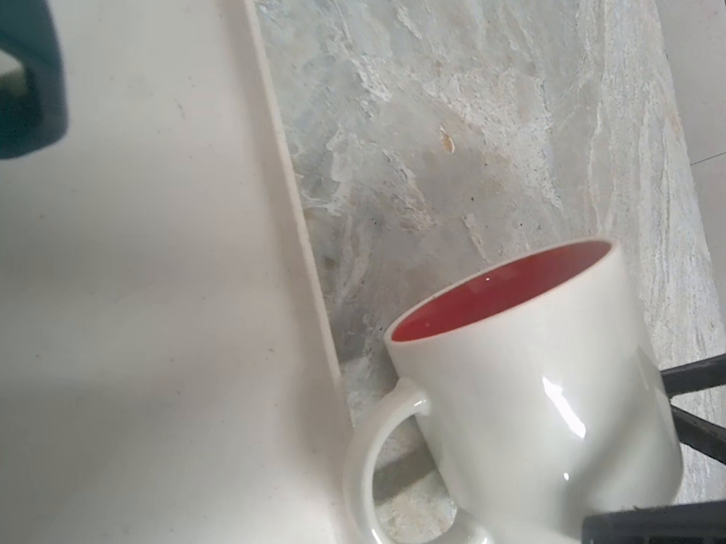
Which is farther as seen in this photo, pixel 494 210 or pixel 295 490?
pixel 494 210

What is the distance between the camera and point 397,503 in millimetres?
170

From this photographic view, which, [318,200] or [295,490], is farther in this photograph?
[318,200]

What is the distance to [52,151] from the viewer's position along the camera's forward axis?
0.14 metres

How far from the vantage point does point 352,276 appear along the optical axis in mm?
178

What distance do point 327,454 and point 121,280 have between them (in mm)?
73

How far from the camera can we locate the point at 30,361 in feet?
0.42

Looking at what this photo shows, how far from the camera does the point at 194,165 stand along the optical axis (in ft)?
0.51

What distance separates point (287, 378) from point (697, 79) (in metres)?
0.53

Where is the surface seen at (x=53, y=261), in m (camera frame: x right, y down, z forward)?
(-0.068, -0.002, 0.134)

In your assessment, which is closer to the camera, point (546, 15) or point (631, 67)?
point (546, 15)

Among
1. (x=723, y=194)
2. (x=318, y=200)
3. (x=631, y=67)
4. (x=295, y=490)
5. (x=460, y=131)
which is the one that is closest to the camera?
(x=295, y=490)

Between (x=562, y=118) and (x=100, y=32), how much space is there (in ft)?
0.76

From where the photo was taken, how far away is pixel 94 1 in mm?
149

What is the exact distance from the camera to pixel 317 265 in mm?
171

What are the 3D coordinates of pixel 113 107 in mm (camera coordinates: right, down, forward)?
(-61, -39, 147)

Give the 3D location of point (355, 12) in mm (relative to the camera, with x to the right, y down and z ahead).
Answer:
(-1, -95, 205)

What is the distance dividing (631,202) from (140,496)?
32.1 centimetres

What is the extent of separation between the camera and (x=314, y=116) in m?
0.18

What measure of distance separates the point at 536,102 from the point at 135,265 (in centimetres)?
21.9

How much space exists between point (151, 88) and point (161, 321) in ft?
0.20

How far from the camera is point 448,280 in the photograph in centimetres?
20.6

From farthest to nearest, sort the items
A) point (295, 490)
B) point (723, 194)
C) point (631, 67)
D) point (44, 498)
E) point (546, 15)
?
1. point (723, 194)
2. point (631, 67)
3. point (546, 15)
4. point (295, 490)
5. point (44, 498)
